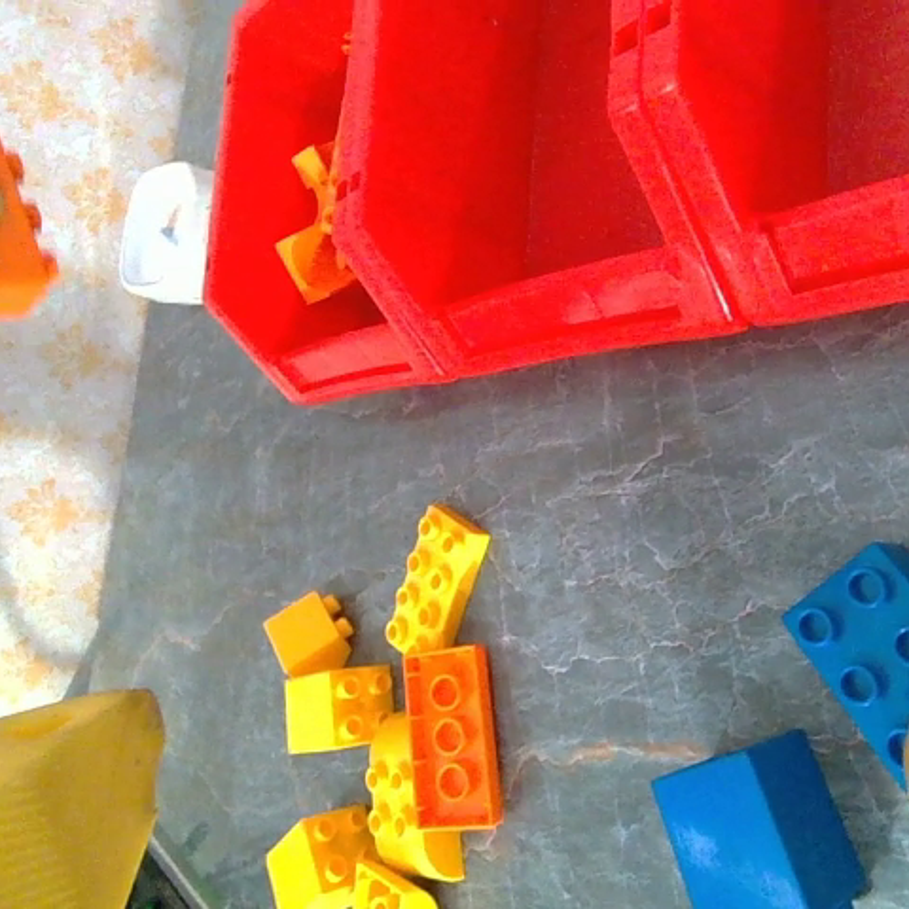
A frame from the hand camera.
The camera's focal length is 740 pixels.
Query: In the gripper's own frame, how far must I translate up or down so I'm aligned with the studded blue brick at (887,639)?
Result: Go 4.2 cm down.
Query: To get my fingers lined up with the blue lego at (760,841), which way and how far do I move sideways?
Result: It's 5.3 cm to the right.
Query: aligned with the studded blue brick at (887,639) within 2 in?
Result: no
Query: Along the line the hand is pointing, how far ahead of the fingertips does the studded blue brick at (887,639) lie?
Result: Approx. 6.5 cm.
